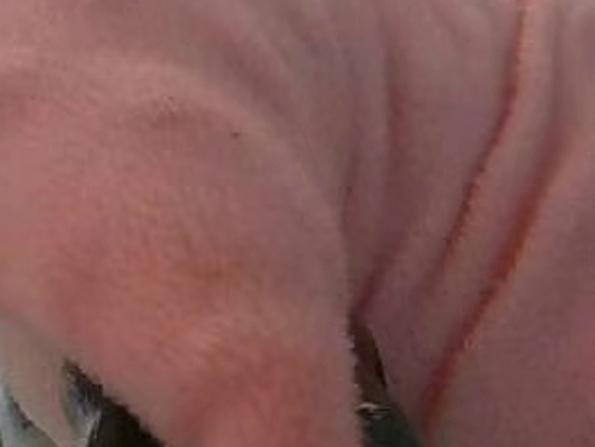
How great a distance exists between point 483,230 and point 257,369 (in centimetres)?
5.7

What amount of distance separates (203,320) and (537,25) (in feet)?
0.28

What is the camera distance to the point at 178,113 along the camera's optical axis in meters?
0.07

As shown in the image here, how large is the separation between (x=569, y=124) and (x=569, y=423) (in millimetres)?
40

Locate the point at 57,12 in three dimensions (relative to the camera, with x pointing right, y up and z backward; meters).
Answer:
(-0.023, 0.021, -0.089)

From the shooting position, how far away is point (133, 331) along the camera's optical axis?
0.06 m

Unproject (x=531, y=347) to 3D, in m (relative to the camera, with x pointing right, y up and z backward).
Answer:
(0.025, -0.013, -0.102)

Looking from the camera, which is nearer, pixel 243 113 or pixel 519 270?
pixel 243 113

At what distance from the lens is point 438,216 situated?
11.1cm

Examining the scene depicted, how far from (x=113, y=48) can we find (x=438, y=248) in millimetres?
46

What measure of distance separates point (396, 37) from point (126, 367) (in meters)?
0.07

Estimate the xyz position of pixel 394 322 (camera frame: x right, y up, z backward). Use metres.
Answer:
(0.011, -0.011, -0.106)

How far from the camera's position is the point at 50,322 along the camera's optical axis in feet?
0.23

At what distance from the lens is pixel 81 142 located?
7.2 centimetres

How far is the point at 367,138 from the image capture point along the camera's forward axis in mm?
109

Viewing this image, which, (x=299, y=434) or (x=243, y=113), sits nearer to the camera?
(x=299, y=434)

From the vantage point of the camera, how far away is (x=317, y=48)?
4.21 inches

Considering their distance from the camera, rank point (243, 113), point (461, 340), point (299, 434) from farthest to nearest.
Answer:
point (461, 340) → point (243, 113) → point (299, 434)

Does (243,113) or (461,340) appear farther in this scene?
(461,340)

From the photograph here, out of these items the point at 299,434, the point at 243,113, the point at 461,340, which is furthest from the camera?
the point at 461,340

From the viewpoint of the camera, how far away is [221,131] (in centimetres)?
7.3

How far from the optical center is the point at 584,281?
105 mm
